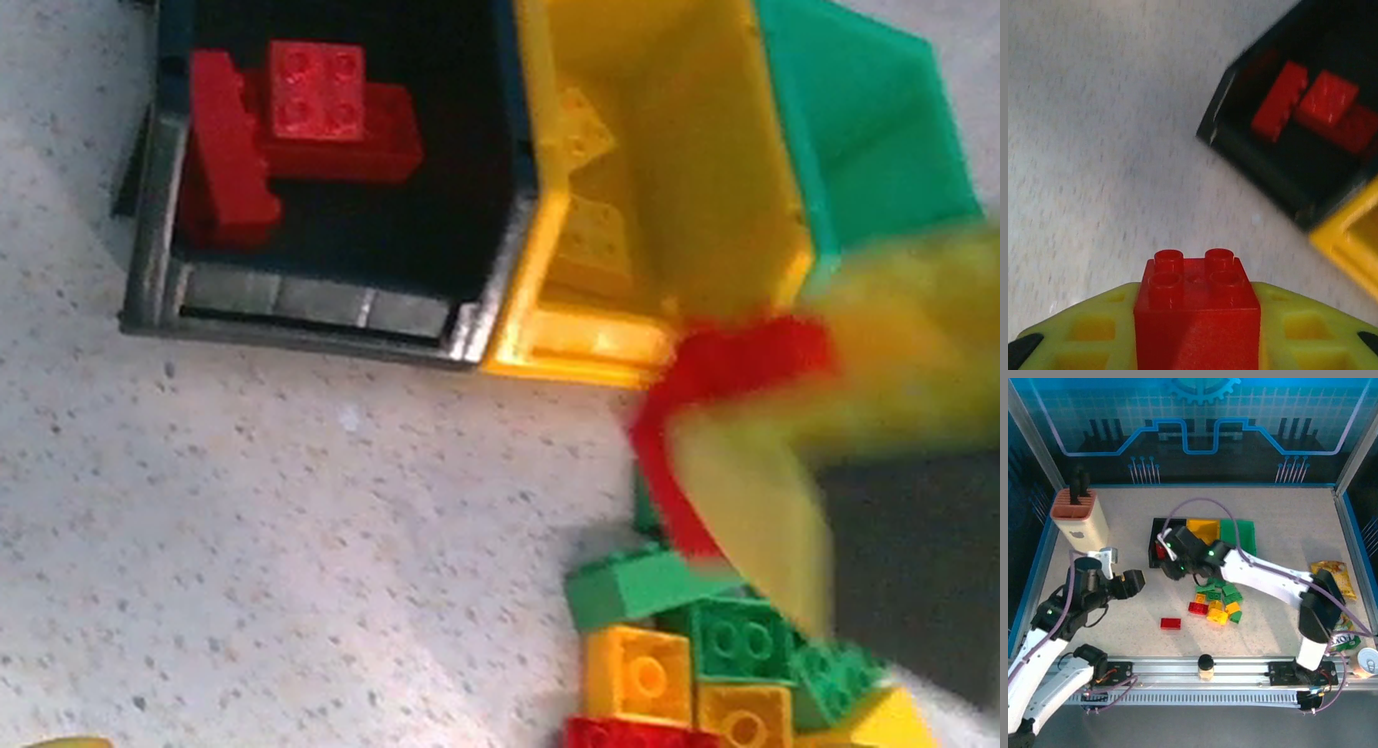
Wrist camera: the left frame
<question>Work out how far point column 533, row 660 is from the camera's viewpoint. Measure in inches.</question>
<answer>Somewhere near 13.6in.</answer>
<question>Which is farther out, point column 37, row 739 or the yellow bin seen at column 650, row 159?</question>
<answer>It would be the yellow bin seen at column 650, row 159.</answer>
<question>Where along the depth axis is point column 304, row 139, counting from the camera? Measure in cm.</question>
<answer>Looks like 33.7cm.</answer>
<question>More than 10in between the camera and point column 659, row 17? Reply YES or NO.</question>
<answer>YES.</answer>
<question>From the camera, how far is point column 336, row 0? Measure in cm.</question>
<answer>The depth is 40.7cm.</answer>
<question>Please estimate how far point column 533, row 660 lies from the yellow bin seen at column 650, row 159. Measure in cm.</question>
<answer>My estimate is 23.4cm.</answer>
